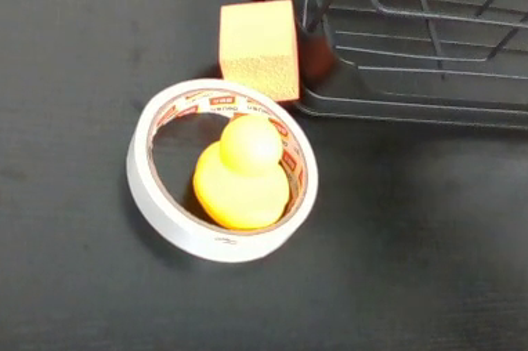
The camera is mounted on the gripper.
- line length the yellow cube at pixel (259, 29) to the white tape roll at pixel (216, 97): 4.1 centimetres
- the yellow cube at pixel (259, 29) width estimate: 4.0 centimetres
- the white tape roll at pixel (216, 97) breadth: 9.4 centimetres
